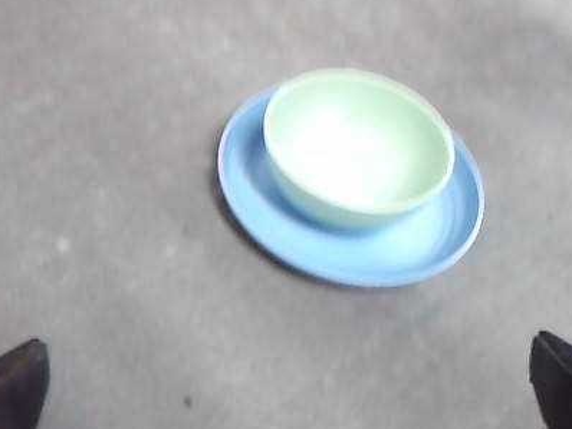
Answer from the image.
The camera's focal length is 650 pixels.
Operator: To get my fingers lined up with the green bowl at (357, 147), which way and how far do I move sideways?
A) 2.0 inches to the left
B) 2.0 inches to the right
Robot: B
Operator: To get my fingers lined up with the blue plate at (397, 258), which way and how far do I move sideways?
A) 2.8 inches to the left
B) 2.8 inches to the right
Robot: B
Operator: How far forward, along the gripper's axis, is the blue plate at (397, 258) from the tips of the jaws?
A) 12.1 inches
B) 51.2 inches
C) 24.9 inches
D) 5.9 inches
Robot: A
